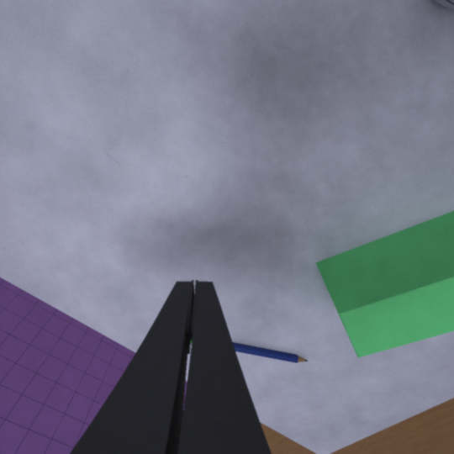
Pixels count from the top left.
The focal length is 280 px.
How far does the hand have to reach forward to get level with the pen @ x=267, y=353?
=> The forward distance from the fingertips along the gripper's axis to the pen @ x=267, y=353 is 6.3 cm.
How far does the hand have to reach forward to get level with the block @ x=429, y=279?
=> The forward distance from the fingertips along the gripper's axis to the block @ x=429, y=279 is 2.5 cm.
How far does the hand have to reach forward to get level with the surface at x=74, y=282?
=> The forward distance from the fingertips along the gripper's axis to the surface at x=74, y=282 is 8.6 cm.
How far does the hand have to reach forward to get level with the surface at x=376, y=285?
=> The forward distance from the fingertips along the gripper's axis to the surface at x=376, y=285 is 3.4 cm.
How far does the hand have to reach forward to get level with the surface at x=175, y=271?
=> The forward distance from the fingertips along the gripper's axis to the surface at x=175, y=271 is 8.3 cm.
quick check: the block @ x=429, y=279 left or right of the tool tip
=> Measured against the claw, the block @ x=429, y=279 lies right.
